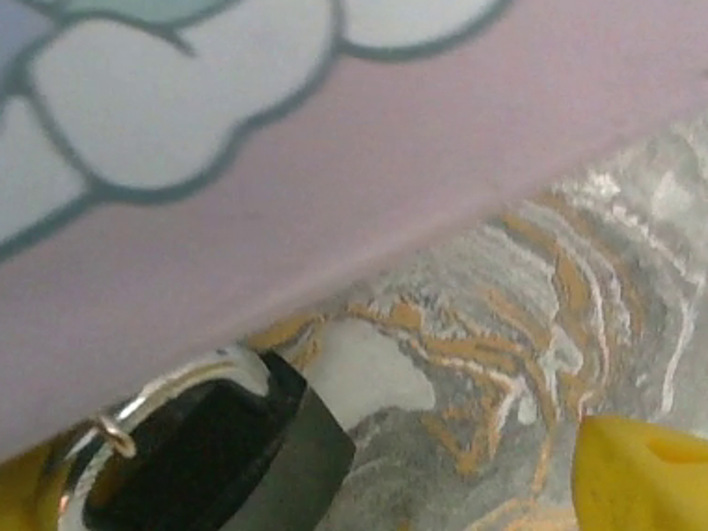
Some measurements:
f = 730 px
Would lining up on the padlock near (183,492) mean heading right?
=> no
